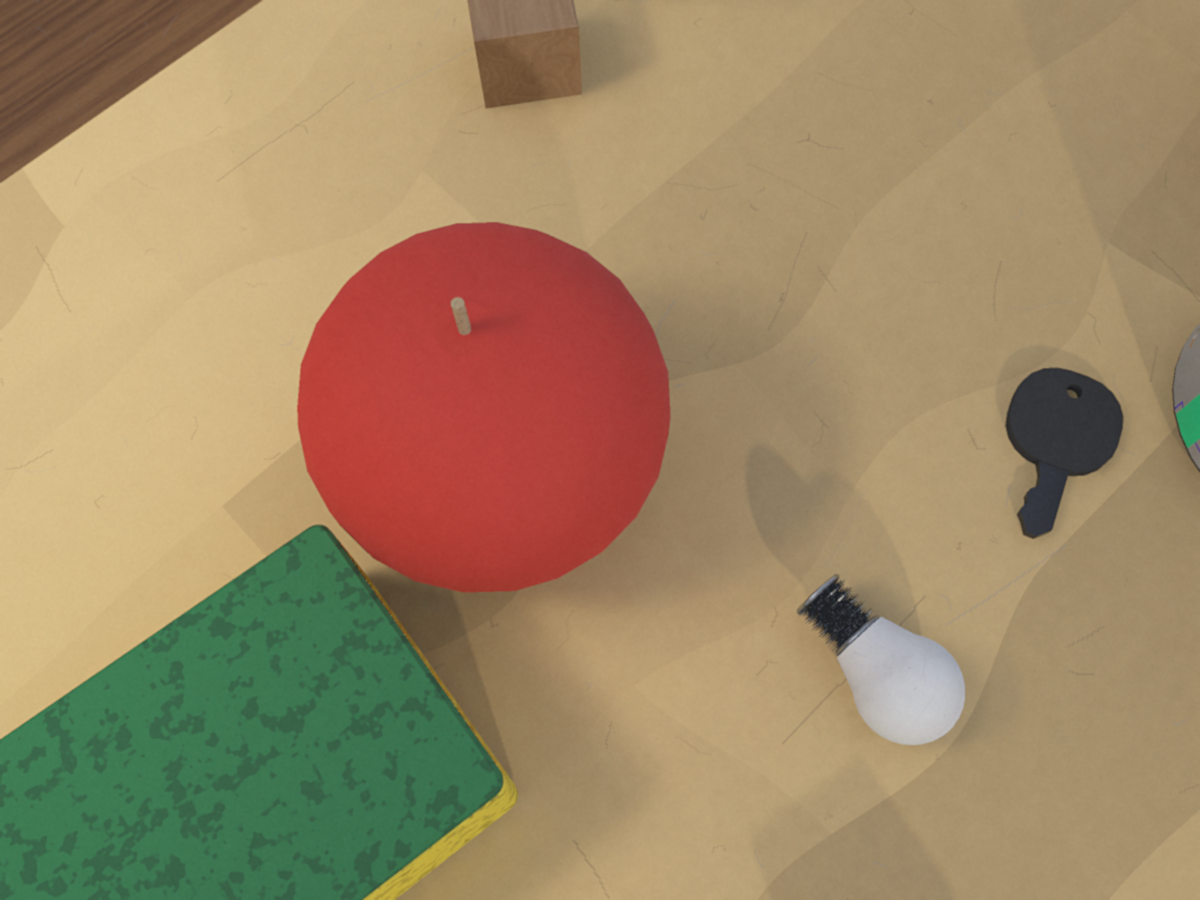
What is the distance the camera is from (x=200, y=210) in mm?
318

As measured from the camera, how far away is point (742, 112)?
12.87 inches

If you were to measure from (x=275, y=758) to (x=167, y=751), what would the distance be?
0.022m

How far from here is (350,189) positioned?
1.048 ft

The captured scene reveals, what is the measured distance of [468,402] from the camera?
212mm

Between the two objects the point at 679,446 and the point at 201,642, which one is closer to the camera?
the point at 201,642

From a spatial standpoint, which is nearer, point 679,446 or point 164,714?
point 164,714

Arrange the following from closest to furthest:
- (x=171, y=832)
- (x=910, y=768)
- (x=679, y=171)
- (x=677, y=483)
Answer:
(x=171, y=832) → (x=910, y=768) → (x=677, y=483) → (x=679, y=171)

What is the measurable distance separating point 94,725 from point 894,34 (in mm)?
286

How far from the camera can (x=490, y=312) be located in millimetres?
217

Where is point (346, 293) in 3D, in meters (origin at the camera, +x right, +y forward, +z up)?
(-0.053, 0.232, 0.033)

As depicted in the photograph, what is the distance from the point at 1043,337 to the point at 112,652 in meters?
0.252

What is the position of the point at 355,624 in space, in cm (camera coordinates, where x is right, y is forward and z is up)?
(-5.1, 23.1, -3.6)

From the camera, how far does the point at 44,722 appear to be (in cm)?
22.5

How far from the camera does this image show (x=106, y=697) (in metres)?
0.226

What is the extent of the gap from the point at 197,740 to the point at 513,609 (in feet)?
0.263

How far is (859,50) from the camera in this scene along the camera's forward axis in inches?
13.17

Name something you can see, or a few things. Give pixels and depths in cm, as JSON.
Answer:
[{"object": "block", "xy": [526, 50], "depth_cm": 30.9}]
